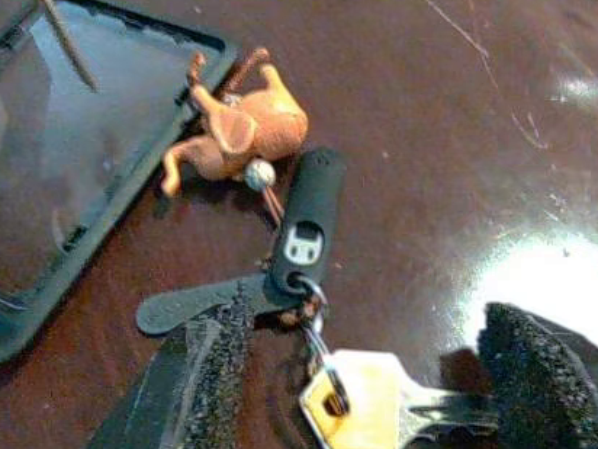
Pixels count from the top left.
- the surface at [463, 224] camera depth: 0.14 m
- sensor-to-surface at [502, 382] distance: 0.10 m
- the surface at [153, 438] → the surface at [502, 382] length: 0.06 m
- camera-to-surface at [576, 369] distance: 0.08 m
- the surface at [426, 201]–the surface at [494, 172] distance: 0.02 m
